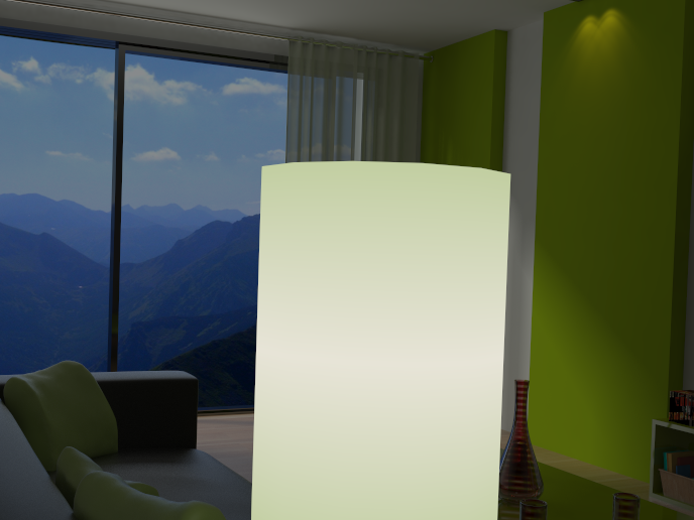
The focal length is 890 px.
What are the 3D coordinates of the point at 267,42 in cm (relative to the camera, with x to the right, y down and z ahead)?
(-54, -149, 616)

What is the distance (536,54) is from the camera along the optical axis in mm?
5690

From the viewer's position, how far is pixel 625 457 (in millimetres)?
4754

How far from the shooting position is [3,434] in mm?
2399

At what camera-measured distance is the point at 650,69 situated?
4.68 metres

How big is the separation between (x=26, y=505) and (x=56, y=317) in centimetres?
1029

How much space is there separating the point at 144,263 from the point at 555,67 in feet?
25.5

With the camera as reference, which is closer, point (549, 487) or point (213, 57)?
point (549, 487)

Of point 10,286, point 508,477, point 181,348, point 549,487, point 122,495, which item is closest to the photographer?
point 122,495

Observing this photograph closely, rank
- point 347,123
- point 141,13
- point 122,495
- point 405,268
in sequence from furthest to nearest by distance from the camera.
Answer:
point 347,123 > point 141,13 > point 122,495 > point 405,268

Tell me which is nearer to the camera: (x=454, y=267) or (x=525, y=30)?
(x=454, y=267)

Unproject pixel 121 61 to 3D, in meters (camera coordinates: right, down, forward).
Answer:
(-1.45, -1.27, 5.75)

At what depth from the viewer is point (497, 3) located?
5312 millimetres

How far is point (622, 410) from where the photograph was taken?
4.79 metres

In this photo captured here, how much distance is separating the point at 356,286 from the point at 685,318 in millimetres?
4062

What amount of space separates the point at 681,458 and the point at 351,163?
391 centimetres

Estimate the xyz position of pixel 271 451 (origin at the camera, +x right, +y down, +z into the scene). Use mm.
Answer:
(-79, 202, 935)

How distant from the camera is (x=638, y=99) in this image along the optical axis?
4752 millimetres

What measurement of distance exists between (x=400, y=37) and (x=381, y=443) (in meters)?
5.64

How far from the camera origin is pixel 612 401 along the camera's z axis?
4853 mm

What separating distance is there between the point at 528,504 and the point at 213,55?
14.1 feet

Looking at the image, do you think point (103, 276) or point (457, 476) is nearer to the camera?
point (457, 476)

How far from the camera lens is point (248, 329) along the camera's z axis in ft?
39.9
